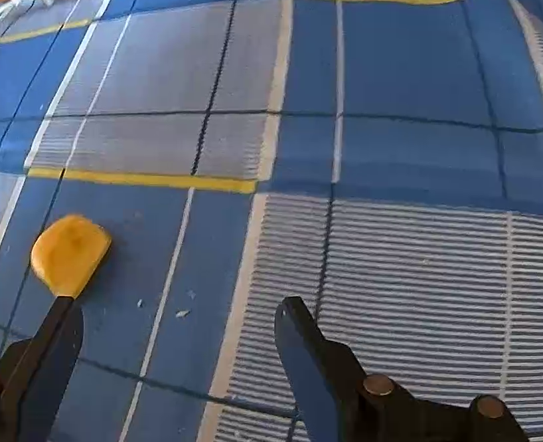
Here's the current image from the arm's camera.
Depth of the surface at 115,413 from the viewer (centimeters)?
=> 17.5 cm
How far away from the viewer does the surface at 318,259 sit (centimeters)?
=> 19.4 cm
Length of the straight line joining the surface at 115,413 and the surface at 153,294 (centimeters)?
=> 6.6 cm
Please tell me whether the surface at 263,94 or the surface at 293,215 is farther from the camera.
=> The surface at 263,94
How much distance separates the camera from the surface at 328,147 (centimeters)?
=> 21.5 cm
